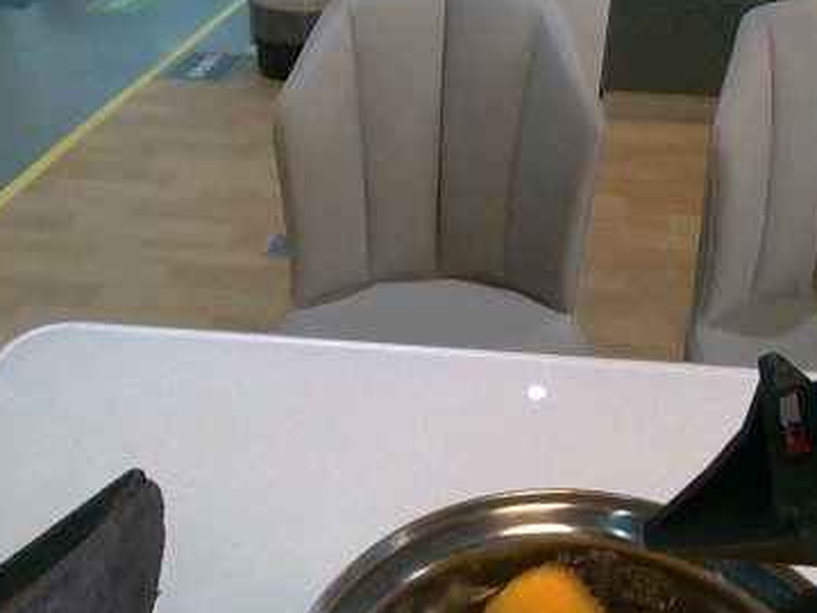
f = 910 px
What's the along-axis gap between the gripper tips and the pot at (382, 557)?
1) 20.8 cm
2) 31.9 cm
Answer:
1
Relative to my gripper, is the pot at (382, 557) on the left or the right?
1) right
2) left
Answer:
2
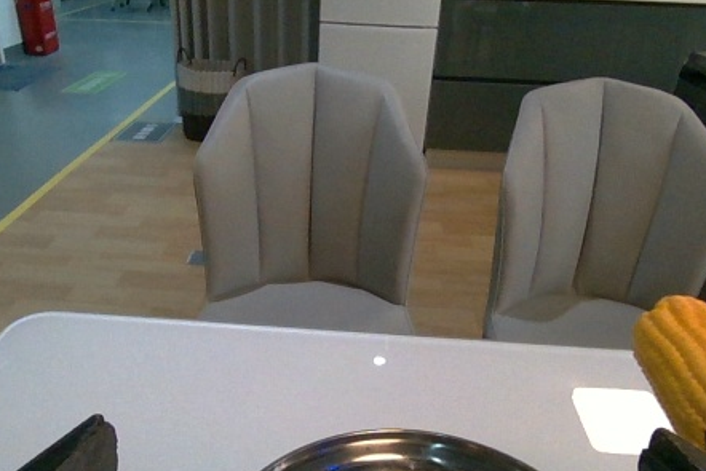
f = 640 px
What's the along-axis gap between the gripper tips and the pot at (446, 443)?
1) 24.1 cm
2) 46.1 cm
3) 12.6 cm
4) 6.6 cm
Answer:
1
Relative to my gripper, is the pot on the left or the right?
1) right
2) left
Answer:
1
